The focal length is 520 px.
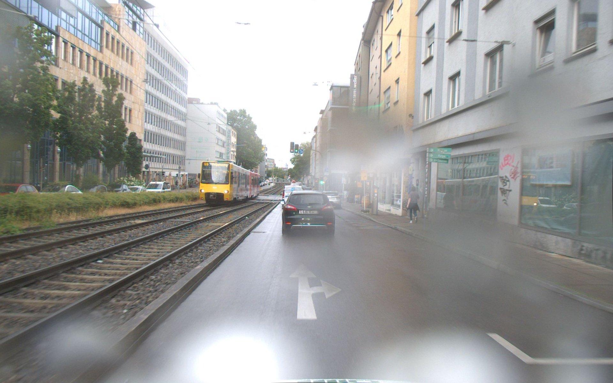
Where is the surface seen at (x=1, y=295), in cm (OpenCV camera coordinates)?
(-428, 140, 711)

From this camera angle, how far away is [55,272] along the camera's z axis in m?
8.83

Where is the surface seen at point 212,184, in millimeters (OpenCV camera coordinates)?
(-8132, -314, 42301)

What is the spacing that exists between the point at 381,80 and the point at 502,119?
962 inches

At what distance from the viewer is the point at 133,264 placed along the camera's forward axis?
1073 cm

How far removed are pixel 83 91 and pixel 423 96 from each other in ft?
91.5

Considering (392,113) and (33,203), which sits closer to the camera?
(33,203)

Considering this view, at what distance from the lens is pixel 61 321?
5.68 metres

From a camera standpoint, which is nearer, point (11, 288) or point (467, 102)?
point (11, 288)

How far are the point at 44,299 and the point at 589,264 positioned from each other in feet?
32.7

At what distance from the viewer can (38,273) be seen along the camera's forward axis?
8.99 meters

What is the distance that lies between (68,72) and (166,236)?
3541 centimetres

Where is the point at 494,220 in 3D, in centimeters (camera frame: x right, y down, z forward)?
(579, 95, 1635)

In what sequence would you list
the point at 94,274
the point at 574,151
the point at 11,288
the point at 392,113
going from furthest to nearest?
the point at 392,113 > the point at 574,151 > the point at 94,274 > the point at 11,288

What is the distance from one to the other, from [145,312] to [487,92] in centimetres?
1520

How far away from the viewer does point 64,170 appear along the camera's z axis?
4534cm

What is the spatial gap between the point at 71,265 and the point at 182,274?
226cm

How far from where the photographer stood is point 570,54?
38.9 feet

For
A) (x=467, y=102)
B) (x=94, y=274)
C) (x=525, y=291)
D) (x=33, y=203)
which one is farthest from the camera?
(x=467, y=102)

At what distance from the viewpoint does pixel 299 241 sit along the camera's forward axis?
1565cm

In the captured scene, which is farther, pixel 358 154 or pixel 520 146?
pixel 358 154

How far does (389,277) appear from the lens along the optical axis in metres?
9.45

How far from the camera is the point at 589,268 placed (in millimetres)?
9999
